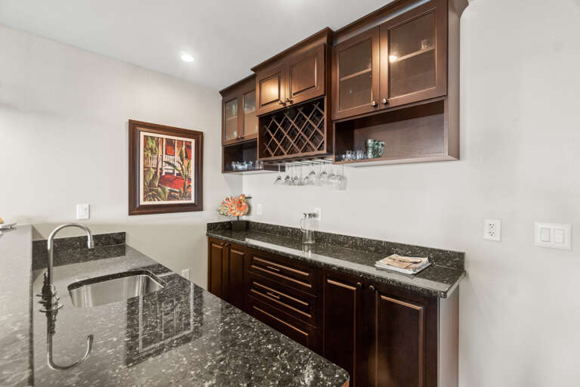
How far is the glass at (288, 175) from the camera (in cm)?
196.6
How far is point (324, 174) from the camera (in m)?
1.780
